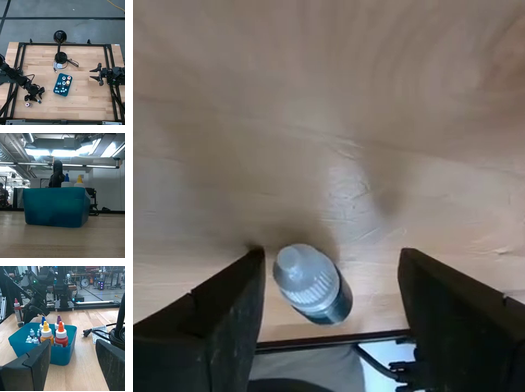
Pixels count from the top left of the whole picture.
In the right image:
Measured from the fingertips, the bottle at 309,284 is 1.7 cm away.
